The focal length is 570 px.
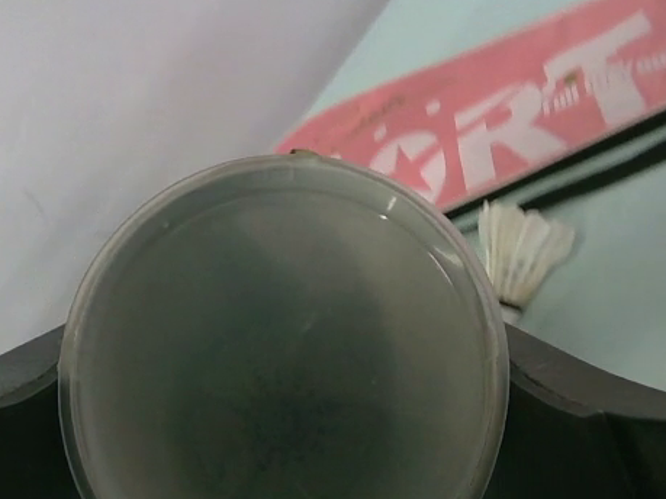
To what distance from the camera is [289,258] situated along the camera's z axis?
0.297 feet

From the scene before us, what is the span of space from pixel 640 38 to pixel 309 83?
18.96 inches

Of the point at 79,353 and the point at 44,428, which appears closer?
the point at 44,428

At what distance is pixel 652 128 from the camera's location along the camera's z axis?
40.5 cm

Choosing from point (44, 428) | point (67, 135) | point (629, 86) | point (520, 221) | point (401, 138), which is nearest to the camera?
point (44, 428)

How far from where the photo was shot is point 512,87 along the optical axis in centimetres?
51.2

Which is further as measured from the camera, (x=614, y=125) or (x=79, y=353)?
(x=614, y=125)

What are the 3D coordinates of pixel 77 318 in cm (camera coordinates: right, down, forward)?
(-3.6, 1.0, 7.7)

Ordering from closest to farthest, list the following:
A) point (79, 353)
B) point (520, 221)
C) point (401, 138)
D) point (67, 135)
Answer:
point (79, 353)
point (520, 221)
point (401, 138)
point (67, 135)

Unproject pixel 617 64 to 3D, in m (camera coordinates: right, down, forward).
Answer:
(0.219, -0.143, 0.444)

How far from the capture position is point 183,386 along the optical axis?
3.42 inches

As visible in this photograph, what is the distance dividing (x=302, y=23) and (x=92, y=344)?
790 millimetres

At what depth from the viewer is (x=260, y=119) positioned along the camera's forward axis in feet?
2.670

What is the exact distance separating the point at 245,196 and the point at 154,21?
0.706 metres

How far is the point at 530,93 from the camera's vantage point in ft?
1.619

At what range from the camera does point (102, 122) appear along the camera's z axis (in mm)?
712

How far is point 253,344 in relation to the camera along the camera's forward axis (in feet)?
0.297

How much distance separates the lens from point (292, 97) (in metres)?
0.825

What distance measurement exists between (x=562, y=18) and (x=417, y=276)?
513 millimetres

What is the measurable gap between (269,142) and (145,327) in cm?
77.0

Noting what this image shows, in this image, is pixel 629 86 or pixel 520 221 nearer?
pixel 520 221

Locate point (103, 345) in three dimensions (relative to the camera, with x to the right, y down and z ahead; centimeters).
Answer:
(-3.3, 1.4, 8.0)

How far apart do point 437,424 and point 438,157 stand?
1.546 feet
